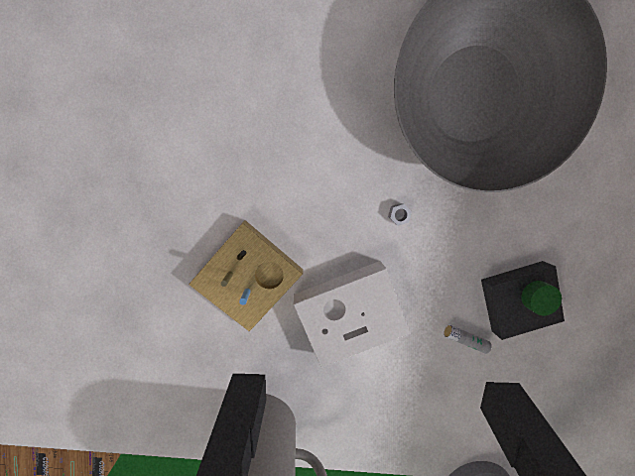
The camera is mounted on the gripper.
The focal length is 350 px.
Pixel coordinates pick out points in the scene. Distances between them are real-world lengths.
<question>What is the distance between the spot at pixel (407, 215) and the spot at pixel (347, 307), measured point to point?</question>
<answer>10.8 cm.</answer>
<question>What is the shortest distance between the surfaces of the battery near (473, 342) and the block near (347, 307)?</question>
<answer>4.7 cm.</answer>
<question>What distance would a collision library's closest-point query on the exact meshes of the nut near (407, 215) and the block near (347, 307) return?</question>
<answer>4.1 cm.</answer>
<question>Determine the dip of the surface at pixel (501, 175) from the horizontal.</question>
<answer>49 deg.</answer>
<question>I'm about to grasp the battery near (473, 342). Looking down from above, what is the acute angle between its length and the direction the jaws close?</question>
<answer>23 deg.</answer>
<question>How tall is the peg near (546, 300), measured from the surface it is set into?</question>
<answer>1.5 cm.</answer>
